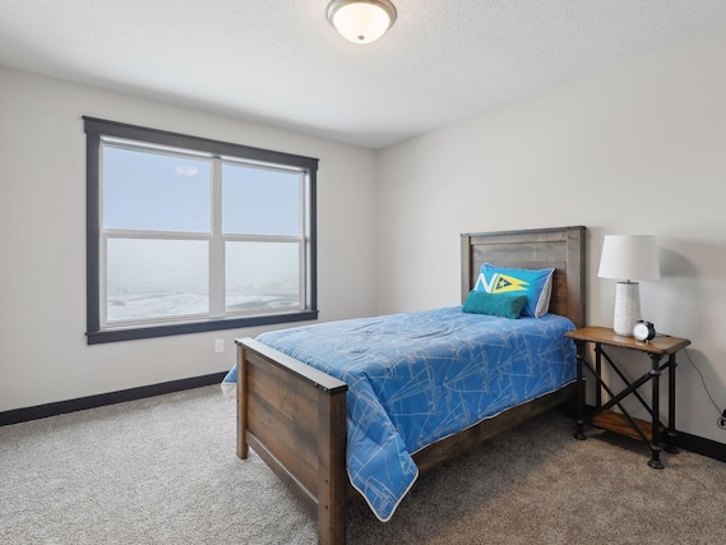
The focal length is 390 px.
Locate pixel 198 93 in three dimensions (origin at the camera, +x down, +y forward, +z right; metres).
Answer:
(-1.45, 3.18, -1.33)

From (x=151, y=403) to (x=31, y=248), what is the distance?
1.44 metres

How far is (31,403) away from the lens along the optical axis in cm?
287

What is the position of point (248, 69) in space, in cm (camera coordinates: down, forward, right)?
(-144, 277, -81)

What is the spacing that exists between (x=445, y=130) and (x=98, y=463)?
3.81 meters

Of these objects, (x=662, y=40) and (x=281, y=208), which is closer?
(x=662, y=40)

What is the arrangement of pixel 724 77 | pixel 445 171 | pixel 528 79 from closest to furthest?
pixel 724 77
pixel 528 79
pixel 445 171

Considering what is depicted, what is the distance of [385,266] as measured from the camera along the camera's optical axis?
15.3 ft

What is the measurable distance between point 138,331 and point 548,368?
10.3 ft

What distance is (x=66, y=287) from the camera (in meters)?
3.00

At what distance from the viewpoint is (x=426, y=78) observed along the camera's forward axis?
113 inches

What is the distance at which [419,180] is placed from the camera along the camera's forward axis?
165 inches

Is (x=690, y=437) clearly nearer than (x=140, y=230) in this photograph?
Yes

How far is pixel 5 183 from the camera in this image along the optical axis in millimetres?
2790

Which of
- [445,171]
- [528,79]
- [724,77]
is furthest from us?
[445,171]

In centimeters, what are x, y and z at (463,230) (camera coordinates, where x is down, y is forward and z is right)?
(-41, 373, 98)

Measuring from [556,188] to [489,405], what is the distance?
6.09 feet

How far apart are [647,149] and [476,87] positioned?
1289mm

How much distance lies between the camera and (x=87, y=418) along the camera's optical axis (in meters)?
2.89

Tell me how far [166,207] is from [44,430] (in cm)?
186

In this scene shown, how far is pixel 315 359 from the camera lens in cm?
180

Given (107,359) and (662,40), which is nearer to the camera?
(662,40)

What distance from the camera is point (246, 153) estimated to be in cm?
377
